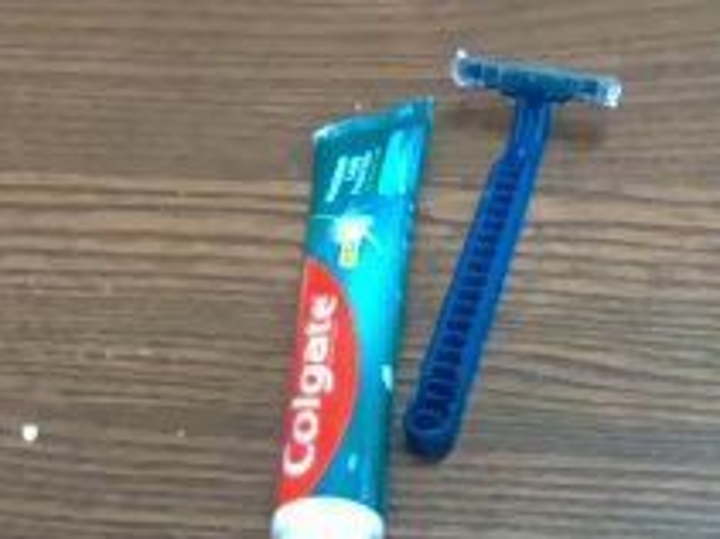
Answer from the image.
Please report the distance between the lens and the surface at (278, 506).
8.3 inches.
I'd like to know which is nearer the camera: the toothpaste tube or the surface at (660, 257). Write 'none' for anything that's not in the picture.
The toothpaste tube.
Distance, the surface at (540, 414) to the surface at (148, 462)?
3.3 inches.
